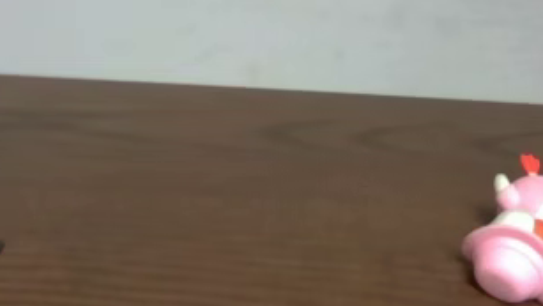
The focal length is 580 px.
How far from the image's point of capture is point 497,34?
0.56 m

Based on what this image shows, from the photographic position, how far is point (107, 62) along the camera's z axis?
0.63m

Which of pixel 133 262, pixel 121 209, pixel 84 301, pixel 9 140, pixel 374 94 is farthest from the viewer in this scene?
pixel 374 94

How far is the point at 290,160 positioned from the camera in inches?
19.41

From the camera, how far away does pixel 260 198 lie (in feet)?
1.45

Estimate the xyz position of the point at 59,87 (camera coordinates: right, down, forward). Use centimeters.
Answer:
(-20.7, -6.4, 61.4)

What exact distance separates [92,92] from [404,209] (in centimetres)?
34.4

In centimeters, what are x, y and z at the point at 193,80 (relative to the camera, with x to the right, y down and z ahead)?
(-7.8, -7.5, 62.6)

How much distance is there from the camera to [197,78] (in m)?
0.62

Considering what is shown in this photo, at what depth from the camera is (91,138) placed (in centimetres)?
52.3

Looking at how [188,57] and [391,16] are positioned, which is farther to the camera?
[188,57]

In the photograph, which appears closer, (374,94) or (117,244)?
(117,244)

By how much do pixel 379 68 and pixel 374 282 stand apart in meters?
0.30

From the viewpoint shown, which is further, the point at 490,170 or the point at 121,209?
the point at 490,170

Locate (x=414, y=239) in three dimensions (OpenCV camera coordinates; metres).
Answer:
(0.102, 0.061, 0.395)

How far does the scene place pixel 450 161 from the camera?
49.0cm

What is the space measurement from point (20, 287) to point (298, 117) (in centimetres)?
28.8

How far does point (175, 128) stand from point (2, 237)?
0.18 meters

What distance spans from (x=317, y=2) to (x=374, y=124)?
0.13 m

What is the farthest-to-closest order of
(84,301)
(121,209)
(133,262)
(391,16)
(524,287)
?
(391,16)
(121,209)
(133,262)
(84,301)
(524,287)

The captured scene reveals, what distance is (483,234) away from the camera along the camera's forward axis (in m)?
0.33

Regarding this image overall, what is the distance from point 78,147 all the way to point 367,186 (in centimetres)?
24.3

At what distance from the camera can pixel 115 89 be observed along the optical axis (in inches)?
24.10
